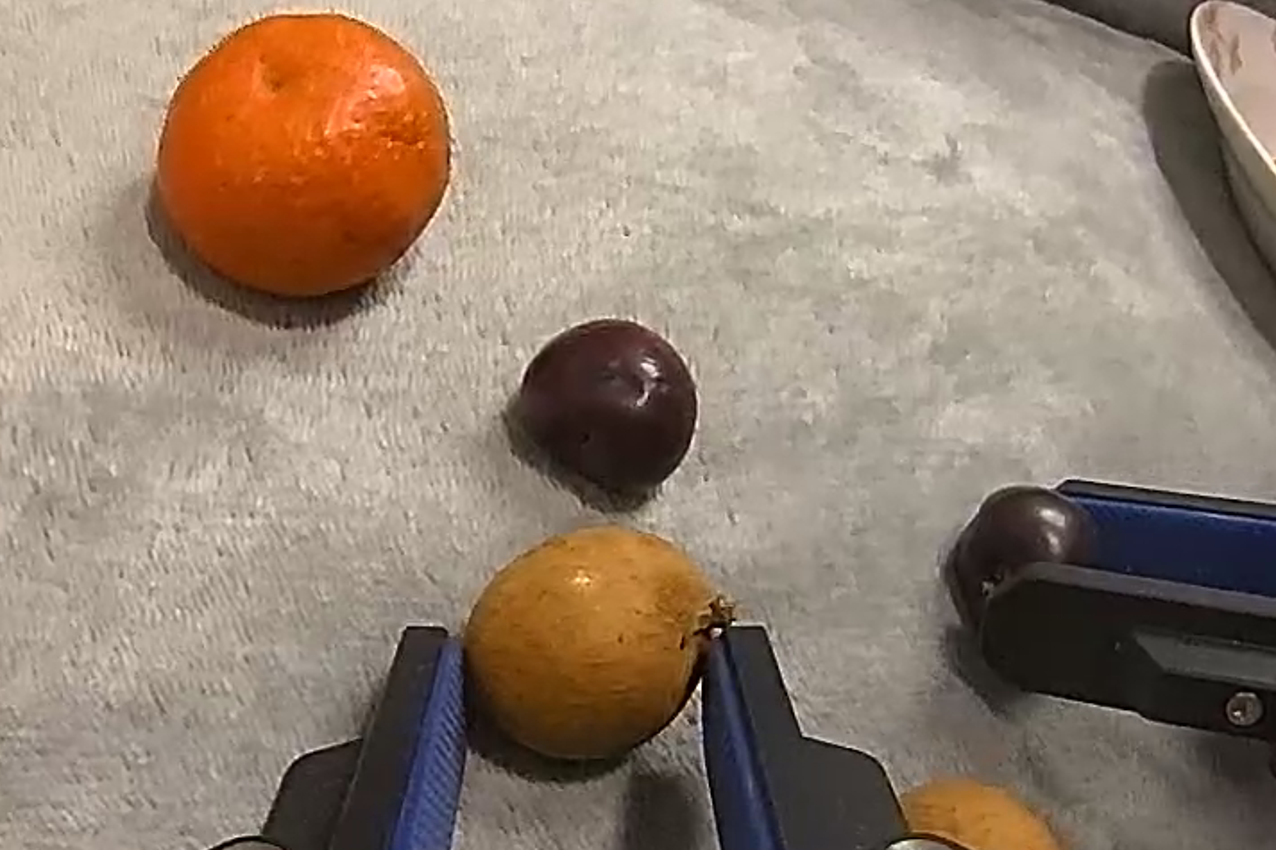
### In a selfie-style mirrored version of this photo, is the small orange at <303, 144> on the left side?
no

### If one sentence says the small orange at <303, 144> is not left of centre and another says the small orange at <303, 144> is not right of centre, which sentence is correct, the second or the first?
the second

